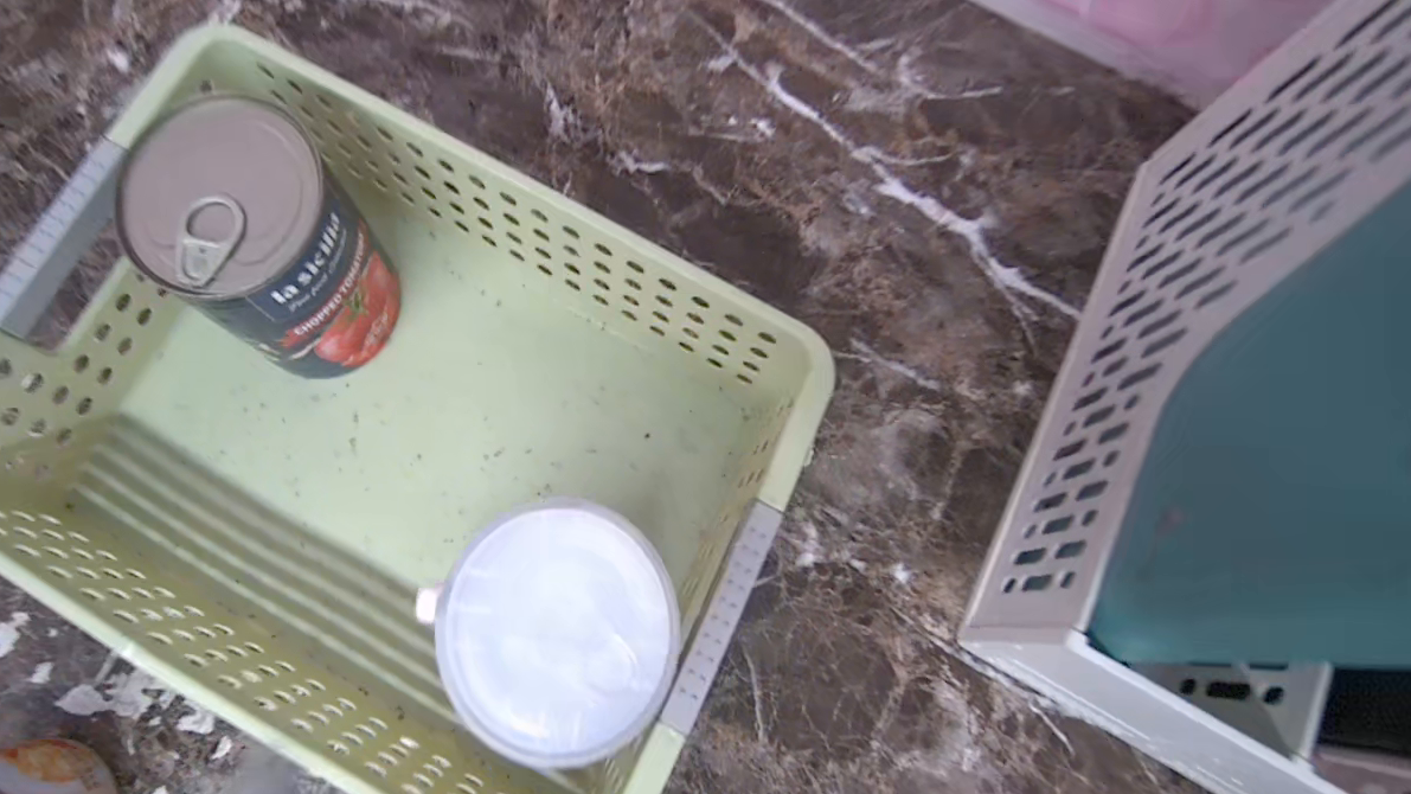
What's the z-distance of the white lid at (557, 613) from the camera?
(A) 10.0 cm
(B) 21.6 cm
B
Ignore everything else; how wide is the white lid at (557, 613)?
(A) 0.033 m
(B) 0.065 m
B
